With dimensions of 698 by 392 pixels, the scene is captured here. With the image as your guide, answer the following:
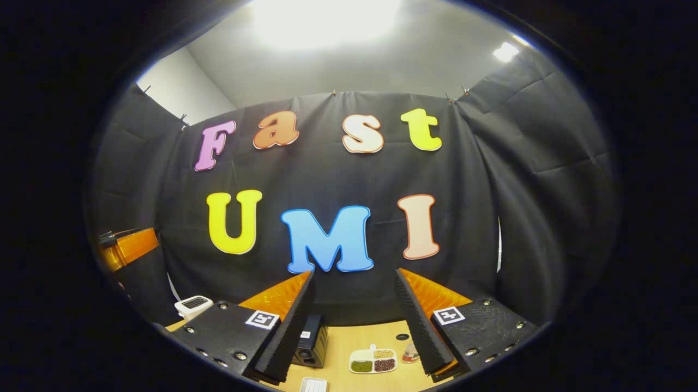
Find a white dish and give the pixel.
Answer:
(312, 385)

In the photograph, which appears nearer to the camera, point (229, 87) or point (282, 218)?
point (282, 218)

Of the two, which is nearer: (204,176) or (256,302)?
(256,302)

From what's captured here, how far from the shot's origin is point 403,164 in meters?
0.71

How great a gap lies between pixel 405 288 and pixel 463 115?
112.5 cm

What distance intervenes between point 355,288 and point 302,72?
2.16m

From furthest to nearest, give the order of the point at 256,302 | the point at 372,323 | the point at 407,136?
the point at 407,136
the point at 372,323
the point at 256,302

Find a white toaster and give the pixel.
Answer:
(193,305)

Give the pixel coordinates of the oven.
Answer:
(311,341)

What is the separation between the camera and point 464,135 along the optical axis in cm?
73.3

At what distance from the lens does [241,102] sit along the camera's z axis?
1.60m

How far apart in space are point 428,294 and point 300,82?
2.19 meters

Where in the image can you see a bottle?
[410, 354]

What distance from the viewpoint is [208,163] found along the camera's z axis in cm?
66.0

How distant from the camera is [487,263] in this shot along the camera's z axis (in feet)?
1.84

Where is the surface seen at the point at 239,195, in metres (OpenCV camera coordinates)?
(-0.471, -0.022, 0.642)

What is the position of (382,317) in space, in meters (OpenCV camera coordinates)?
(0.142, 0.584, 0.589)

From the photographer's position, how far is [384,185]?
69.5cm

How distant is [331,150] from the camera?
72.5cm

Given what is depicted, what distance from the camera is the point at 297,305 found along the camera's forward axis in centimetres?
8.8

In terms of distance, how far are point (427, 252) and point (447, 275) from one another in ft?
0.58
